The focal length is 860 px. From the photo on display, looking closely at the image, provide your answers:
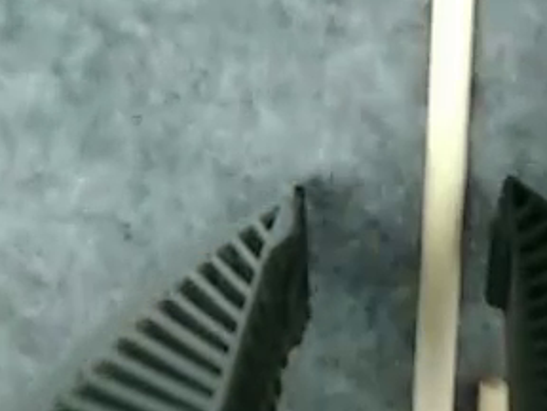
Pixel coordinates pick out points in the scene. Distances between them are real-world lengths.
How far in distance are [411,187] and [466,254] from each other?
15 mm

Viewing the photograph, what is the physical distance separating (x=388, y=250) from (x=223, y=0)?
50 mm

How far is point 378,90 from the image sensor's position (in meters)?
0.140

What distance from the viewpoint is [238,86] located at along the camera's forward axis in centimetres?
14.1

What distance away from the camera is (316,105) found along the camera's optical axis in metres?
0.141

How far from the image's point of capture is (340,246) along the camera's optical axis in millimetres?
149

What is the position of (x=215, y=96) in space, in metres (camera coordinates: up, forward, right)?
(0.018, 0.142, -0.010)

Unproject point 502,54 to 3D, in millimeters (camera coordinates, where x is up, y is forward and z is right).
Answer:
(24, 135, 37)

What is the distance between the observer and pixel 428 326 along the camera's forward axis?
0.472ft

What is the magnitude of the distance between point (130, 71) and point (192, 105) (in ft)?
0.037

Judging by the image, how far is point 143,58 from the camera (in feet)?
0.462

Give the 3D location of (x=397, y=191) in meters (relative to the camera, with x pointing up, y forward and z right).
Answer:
(0.002, 0.145, 0.021)

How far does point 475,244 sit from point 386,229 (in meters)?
0.015

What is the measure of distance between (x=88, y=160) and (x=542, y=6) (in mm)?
78

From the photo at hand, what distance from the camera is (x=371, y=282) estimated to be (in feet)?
0.492

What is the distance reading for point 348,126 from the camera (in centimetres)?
14.2

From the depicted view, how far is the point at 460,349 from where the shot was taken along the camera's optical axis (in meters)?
0.150

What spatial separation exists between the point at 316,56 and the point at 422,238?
3.5 cm
